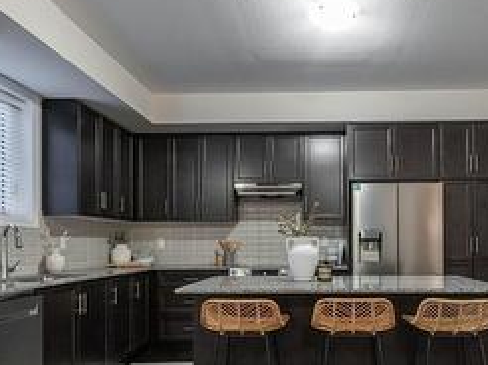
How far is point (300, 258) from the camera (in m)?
3.264
